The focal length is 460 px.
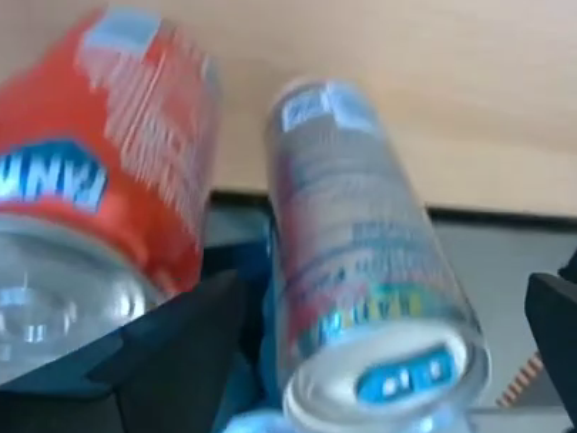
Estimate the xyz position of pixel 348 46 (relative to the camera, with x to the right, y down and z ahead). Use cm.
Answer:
(2.6, -7.2, 19.3)

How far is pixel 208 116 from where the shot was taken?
0.16 metres

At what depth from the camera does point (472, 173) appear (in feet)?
0.77

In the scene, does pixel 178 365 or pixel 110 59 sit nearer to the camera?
pixel 178 365

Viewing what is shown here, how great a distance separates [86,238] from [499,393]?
226.5 centimetres

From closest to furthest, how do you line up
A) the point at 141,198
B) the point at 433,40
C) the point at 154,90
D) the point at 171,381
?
the point at 171,381 < the point at 141,198 < the point at 154,90 < the point at 433,40

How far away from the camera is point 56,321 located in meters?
0.11

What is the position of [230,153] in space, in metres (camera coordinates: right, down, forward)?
(-0.027, -0.030, 0.221)

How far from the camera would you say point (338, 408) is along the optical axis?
0.11 metres

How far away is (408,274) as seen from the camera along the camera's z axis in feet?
0.34

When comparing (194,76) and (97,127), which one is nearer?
(97,127)

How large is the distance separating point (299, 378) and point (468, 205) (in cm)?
18.2

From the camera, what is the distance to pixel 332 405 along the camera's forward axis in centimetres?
11.1

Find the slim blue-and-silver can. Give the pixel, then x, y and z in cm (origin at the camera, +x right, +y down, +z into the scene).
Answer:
(362,292), at (1.7, 1.7, 10.2)

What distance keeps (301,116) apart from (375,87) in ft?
0.16

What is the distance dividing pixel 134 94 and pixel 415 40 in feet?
0.40

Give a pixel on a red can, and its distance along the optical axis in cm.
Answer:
[49,257], 9.8 cm

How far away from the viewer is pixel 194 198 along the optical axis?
122 mm

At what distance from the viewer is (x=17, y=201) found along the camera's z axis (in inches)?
3.66
